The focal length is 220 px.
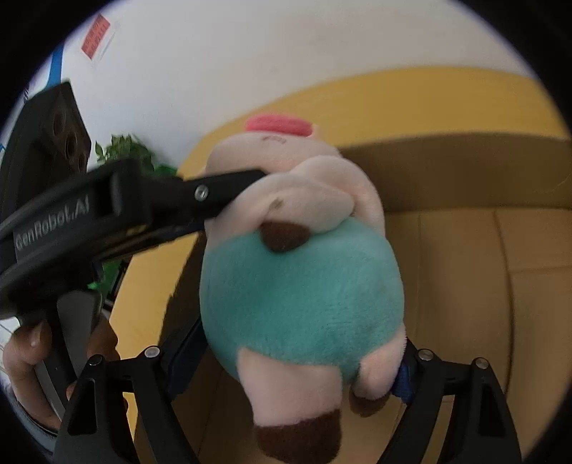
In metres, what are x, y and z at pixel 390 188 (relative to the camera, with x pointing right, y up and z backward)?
(0.083, 0.047, -0.160)

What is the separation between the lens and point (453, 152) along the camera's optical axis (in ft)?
0.382

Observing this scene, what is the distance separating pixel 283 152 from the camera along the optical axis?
0.265 ft

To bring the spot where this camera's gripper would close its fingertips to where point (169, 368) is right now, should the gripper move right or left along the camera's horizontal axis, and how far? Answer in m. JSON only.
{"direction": "left", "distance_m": 0.046}

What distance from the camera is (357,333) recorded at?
0.069 meters

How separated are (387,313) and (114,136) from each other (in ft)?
3.998

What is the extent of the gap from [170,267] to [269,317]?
29.0cm

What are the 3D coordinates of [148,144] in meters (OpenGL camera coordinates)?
(-0.660, 0.494, -0.816)

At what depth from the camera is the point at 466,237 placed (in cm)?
12.7

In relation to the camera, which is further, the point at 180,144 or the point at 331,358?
the point at 180,144

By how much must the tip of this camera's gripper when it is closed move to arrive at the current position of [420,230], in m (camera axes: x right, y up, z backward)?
(0.104, 0.049, -0.022)

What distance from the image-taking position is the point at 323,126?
12.11 inches

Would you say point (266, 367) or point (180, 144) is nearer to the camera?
point (266, 367)

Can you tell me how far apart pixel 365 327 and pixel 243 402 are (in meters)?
0.139

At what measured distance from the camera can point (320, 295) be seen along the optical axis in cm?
7.2

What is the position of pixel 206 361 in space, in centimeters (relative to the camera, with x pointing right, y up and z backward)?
(-7.1, -10.0, -16.6)

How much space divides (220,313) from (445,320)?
5.31 inches

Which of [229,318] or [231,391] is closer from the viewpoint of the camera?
[229,318]

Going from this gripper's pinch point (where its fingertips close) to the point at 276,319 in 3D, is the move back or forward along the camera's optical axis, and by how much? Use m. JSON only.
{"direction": "back", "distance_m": 0.057}

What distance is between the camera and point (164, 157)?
2.918 ft

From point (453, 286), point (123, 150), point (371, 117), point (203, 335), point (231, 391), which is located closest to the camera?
point (203, 335)

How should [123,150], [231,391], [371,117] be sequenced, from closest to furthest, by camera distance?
1. [231,391]
2. [371,117]
3. [123,150]

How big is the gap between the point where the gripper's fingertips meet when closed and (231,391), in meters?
0.102

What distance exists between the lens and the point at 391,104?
0.260m

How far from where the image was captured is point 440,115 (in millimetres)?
202

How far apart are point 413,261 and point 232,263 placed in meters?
0.129

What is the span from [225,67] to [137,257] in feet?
1.981
